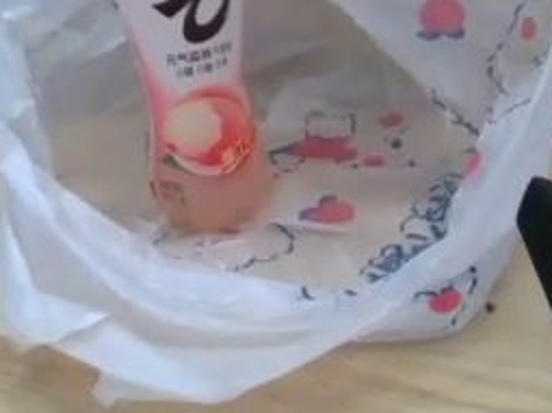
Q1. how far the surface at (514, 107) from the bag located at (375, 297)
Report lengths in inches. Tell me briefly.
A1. Just about 4.4 in.

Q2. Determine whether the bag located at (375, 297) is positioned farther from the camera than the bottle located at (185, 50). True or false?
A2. false

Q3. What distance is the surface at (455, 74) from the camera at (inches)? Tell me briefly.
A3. Roughly 16.2 in.

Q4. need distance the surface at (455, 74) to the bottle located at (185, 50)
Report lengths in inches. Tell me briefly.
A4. Around 6.3 in.

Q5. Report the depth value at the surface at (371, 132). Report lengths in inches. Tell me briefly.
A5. About 18.7 in from the camera.

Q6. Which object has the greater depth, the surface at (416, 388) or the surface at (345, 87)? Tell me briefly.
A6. The surface at (345, 87) is further away.

